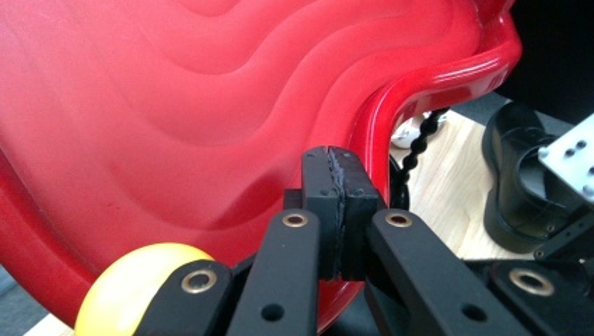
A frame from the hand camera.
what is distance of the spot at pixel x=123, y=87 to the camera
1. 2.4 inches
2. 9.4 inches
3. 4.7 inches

3.

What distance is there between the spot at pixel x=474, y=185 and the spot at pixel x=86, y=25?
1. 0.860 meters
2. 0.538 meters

2.

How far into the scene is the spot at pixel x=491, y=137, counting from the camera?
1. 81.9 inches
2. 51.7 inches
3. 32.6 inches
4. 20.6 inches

4.

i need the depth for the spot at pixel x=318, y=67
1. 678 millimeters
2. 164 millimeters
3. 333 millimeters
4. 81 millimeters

2.

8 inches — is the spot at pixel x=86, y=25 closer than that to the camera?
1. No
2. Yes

2.

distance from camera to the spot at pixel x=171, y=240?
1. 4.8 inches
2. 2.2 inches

1.

